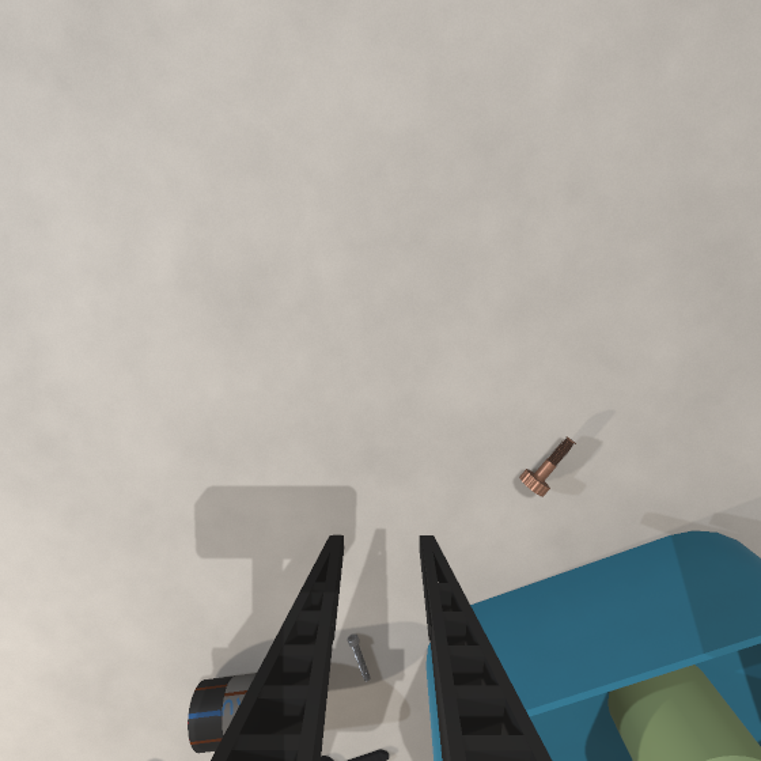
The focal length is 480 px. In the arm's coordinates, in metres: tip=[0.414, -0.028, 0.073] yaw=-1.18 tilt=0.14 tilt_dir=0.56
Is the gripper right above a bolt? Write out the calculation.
Bolt: pixel (545, 469)
Going straight down, the gripper lands at: (385, 456)
Gap right in the picture: about 0.078 m
Gap up in the picture: about -0.003 m
Picture right, in the arm's axes = (cos(yaw), sin(yaw)) = (cos(-1.18), sin(-1.18)) = (0.381, -0.925)
Picture up, in the arm's axes = (-sin(yaw), cos(yaw)) = (0.925, 0.381)
Move = gap right * picture right + gap up * picture up = 0.078 * (0.381, -0.925) + (-0.003) * (0.925, 0.381) = (0.027, -0.073) m
New position = tip + move = (0.414, -0.028) + (0.027, -0.073) = (0.441, -0.101) m
Distance to move = sqrt(0.027^2 + (-0.073)^2) = 0.078 m
Lined up (within 0.02 m)? 0.078 >= 0.02, so no
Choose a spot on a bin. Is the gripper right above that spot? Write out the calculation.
Bin: pixel (625, 638)
Going straight down, the gripper lands at: (385, 456)
Gap right in the picture: about 0.104 m
Gap up in the picture: about -0.061 m
Picture right, in the arm's axes = (cos(yaw), sin(yaw)) = (cos(-1.18), sin(-1.18)) = (0.381, -0.925)
Picture up, in the arm's axes = (-sin(yaw), cos(yaw)) = (0.925, 0.381)
Move = gap right * picture right + gap up * picture up = 0.104 * (0.381, -0.925) + (-0.061) * (0.925, 0.381) = (-0.017, -0.119) m
New position = tip + move = (0.414, -0.028) + (-0.017, -0.119) = (0.397, -0.147) m
Distance to move = sqrt((-0.017)^2 + (-0.119)^2) = 0.120 m
Lined up (within 0.02 m)? 0.120 >= 0.02, so no
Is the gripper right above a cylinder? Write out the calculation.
Cylinder: pixel (680, 720)
Going straight down, the gripper lands at: (385, 456)
Gap right in the picture: about 0.139 m
Gap up in the picture: about -0.115 m
Picture right, in the arm's axes = (cos(yaw), sin(yaw)) = (cos(-1.18), sin(-1.18)) = (0.381, -0.925)
Picture up, in the arm's axes = (-sin(yaw), cos(yaw)) = (0.925, 0.381)
Move = gap right * picture right + gap up * picture up = 0.139 * (0.381, -0.925) + (-0.115) * (0.925, 0.381) = (-0.053, -0.172) m
New position = tip + move = (0.414, -0.028) + (-0.053, -0.172) = (0.361, -0.200) m
Distance to move = sqrt((-0.053)^2 + (-0.172)^2) = 0.180 m
Lined up (within 0.02 m)? 0.180 >= 0.02, so no
